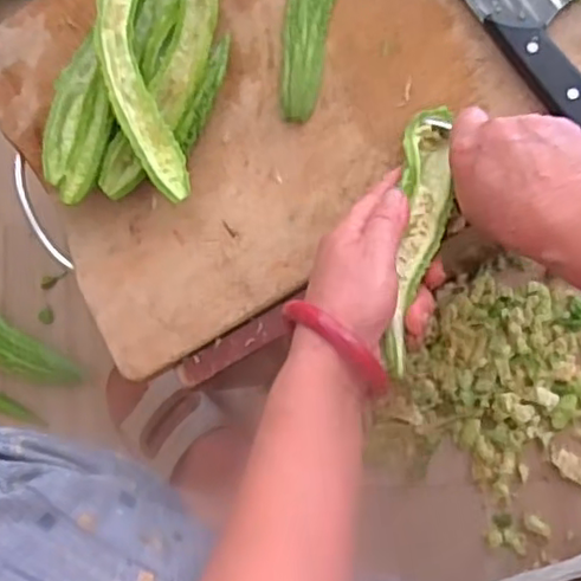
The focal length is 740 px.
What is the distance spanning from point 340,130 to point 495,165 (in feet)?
0.44

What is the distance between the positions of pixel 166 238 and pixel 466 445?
13.51 inches

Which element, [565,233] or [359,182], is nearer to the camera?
[565,233]

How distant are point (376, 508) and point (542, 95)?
0.41 meters

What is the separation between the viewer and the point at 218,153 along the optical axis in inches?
20.46

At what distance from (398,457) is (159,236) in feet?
1.06

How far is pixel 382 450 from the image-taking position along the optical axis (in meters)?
0.70

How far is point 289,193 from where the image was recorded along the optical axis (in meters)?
0.51

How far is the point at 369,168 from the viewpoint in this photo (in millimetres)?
491

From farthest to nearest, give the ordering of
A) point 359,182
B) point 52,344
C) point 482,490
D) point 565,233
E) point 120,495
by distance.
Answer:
point 52,344 > point 482,490 > point 359,182 > point 120,495 > point 565,233

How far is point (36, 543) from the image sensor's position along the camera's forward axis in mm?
354

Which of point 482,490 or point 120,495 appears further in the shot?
point 482,490

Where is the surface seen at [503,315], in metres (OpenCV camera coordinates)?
(0.196, 0.023, 0.673)

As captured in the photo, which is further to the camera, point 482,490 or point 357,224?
point 482,490

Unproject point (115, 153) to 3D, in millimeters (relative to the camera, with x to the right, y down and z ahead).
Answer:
(-119, -93, 508)

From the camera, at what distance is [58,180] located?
511 mm

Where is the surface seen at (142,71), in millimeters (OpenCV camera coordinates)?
(-99, -148, 500)

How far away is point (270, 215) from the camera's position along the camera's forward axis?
0.51 metres

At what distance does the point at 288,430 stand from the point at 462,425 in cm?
34.4

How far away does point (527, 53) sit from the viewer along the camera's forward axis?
0.46m

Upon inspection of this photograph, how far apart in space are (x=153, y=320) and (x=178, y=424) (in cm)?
21.0

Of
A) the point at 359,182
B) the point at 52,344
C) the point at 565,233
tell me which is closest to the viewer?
the point at 565,233

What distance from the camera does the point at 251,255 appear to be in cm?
50.6
